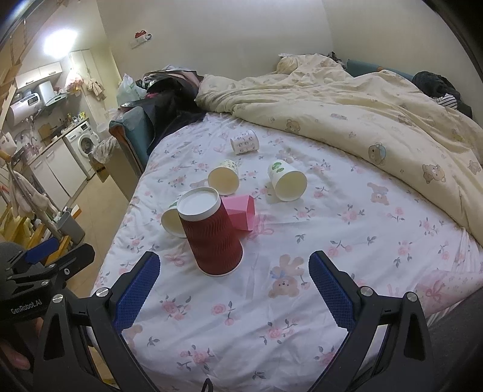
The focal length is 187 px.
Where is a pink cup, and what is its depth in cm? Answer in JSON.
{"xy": [241, 211], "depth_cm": 30.3}
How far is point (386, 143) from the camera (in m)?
0.307
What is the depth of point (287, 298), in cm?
22.4
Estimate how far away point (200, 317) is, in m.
0.227
